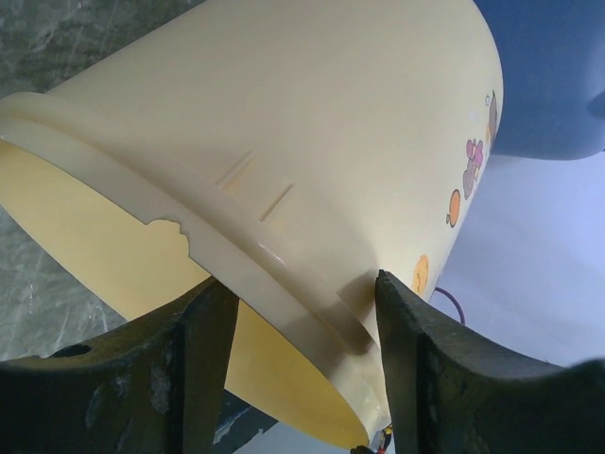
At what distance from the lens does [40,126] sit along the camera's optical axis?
11.7 centimetres

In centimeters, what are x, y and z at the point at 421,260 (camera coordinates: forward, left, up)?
(18.0, -5.3, -1.5)

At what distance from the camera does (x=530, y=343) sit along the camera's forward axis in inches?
26.34

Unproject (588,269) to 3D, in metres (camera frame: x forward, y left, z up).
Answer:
(0.591, -0.433, -0.063)

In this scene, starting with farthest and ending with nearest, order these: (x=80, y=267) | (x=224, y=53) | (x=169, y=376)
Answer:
(x=80, y=267), (x=224, y=53), (x=169, y=376)

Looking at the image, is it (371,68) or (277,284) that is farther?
(371,68)

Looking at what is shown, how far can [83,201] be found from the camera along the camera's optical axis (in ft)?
0.690

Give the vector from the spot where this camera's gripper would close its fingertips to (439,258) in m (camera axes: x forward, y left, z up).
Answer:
(0.050, -0.066, 0.003)

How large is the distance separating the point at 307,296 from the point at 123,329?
0.051m

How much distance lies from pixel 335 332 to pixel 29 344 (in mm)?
246

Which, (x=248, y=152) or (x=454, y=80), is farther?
(x=454, y=80)

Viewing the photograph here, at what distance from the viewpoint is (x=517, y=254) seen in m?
0.655

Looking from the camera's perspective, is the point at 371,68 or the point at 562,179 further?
the point at 562,179

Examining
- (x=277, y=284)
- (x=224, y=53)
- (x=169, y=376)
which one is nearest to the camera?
(x=169, y=376)

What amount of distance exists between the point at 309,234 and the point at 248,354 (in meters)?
0.137

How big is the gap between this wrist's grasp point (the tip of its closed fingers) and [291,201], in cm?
3.3

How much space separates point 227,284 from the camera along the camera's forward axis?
11.3 centimetres

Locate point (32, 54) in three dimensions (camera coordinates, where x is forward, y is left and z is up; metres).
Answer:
(0.237, 0.153, 0.098)

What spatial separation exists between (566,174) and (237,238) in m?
0.632

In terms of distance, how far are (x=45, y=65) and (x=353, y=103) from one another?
19.5 cm

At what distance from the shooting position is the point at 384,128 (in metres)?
0.164

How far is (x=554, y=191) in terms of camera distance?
601 millimetres

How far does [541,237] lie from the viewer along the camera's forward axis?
62.7cm

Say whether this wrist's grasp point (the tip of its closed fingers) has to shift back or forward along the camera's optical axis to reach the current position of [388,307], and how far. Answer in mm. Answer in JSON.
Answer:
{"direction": "back", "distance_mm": 36}

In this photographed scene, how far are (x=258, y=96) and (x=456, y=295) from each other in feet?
2.275

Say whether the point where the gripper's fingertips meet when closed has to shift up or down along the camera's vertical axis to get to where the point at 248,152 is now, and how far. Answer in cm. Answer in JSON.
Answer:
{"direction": "up", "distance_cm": 4.2}

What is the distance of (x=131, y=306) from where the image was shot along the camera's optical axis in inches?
9.54
